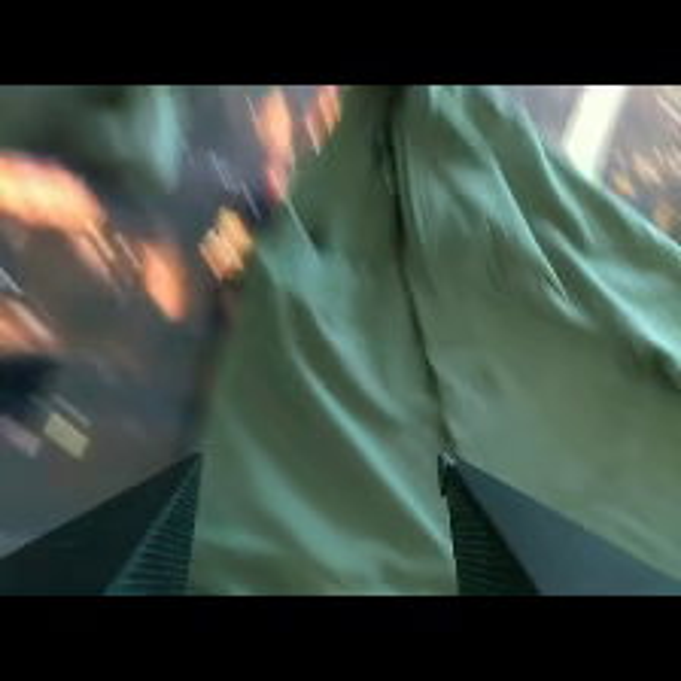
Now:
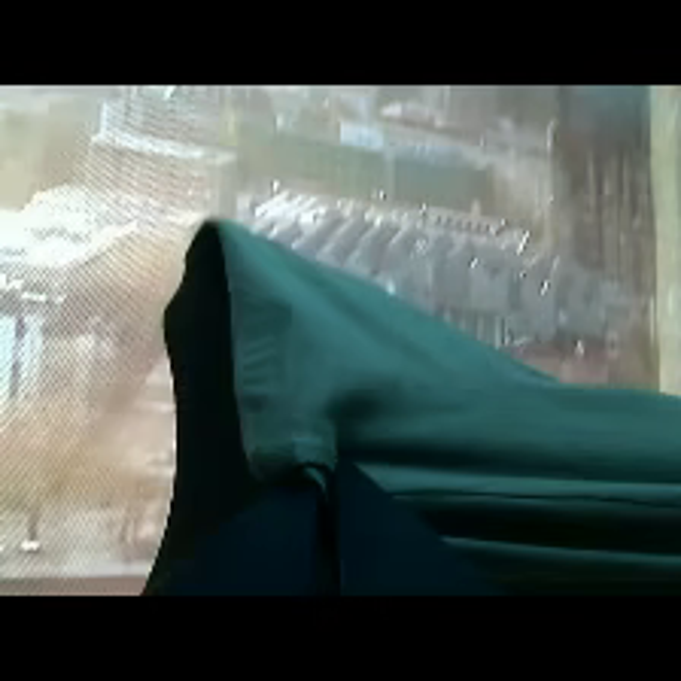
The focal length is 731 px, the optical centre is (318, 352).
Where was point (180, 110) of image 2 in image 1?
out of view
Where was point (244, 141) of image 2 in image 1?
out of view
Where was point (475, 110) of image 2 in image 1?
out of view
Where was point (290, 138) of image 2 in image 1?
out of view
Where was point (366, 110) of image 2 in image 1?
out of view
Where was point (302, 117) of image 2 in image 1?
out of view
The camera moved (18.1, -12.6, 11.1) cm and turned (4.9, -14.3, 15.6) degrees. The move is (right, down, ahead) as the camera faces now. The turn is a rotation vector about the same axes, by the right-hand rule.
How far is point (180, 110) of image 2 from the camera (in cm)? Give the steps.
Match in image 1: out of view, so can't triangulate
Depth by eye: about 30.5 cm
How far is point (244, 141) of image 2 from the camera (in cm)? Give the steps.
Match in image 1: out of view, so can't triangulate
Depth by eye: about 31.3 cm
